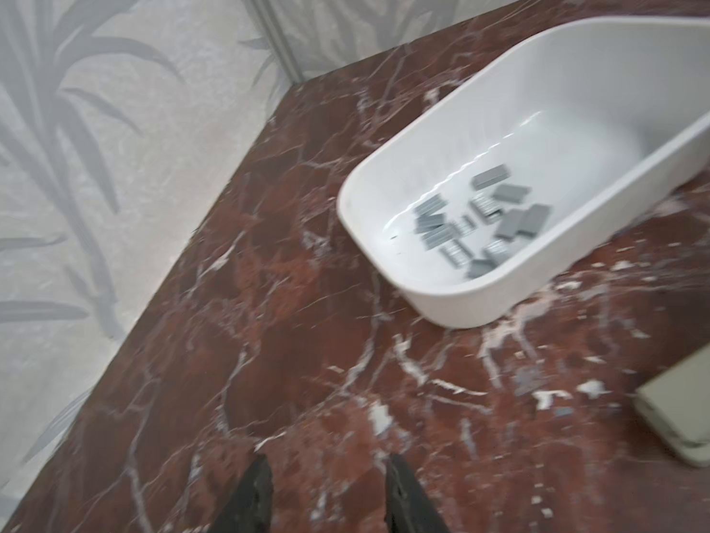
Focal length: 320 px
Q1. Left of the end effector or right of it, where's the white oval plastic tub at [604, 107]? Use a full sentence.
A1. The white oval plastic tub lies to the gripper's right.

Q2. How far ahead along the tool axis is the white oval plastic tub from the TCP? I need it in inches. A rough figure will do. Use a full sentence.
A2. In the pointing direction, the distance still to close between the jaws and the white oval plastic tub is 9 inches.

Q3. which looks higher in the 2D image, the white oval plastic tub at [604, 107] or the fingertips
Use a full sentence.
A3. The white oval plastic tub at [604, 107] is higher in the 2D image.

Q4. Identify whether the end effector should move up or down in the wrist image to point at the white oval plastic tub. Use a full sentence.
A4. For the jaws to point directly at the white oval plastic tub, the camera frame direction is up.

